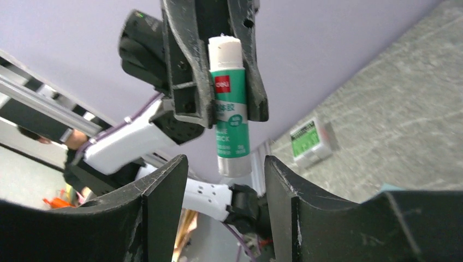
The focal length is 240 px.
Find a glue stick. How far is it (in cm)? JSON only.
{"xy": [229, 109], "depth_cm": 12.5}
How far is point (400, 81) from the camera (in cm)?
51.5
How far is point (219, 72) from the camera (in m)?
0.12
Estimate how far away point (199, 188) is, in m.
0.49
